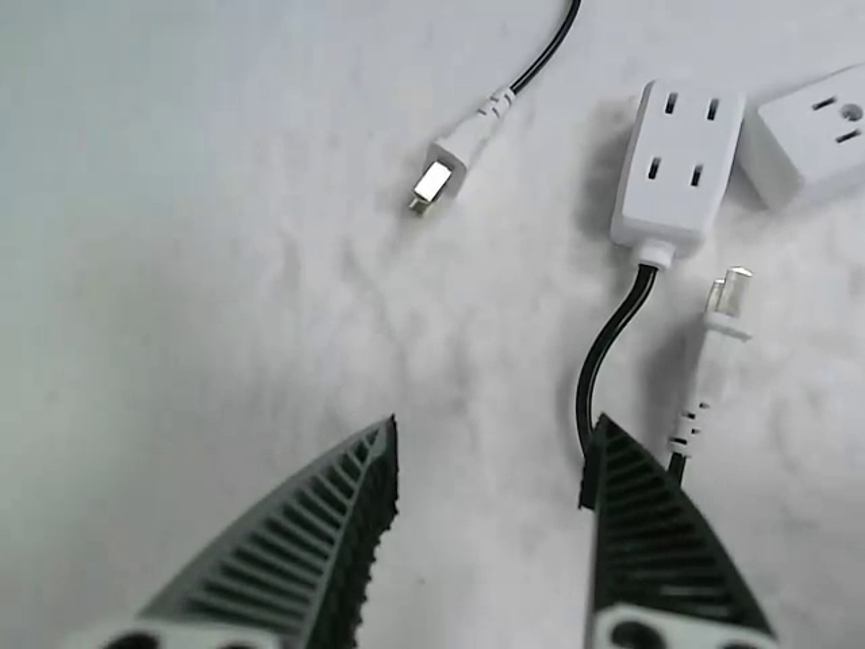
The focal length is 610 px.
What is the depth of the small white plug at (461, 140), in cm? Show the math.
Physical size ≈ 3.9 cm
Edges: (416, 213), (488, 99)
Size in the image = √((488 − 416)² + (213 − 99)²) = 135 px
Depth = focal length × physical size ÷ size in the image = 610 × 3.9 ÷ 135 = 17.6 cm
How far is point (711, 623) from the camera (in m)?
0.075
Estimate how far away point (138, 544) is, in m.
0.170
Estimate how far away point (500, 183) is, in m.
0.179
